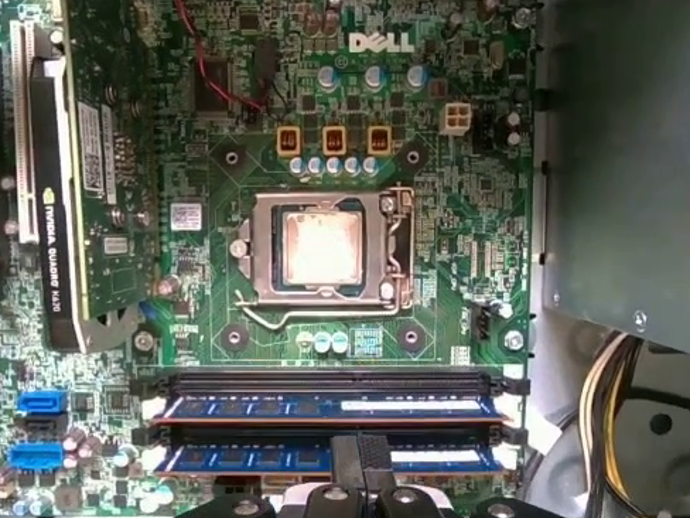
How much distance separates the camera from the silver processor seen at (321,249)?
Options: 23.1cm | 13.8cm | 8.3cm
23.1cm
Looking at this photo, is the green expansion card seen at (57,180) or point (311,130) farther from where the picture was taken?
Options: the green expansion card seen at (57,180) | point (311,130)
point (311,130)
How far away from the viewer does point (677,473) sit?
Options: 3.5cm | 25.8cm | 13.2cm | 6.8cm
25.8cm
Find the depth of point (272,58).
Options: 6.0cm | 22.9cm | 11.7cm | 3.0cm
22.9cm
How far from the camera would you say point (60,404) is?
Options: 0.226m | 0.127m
0.226m
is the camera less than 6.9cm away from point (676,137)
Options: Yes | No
No
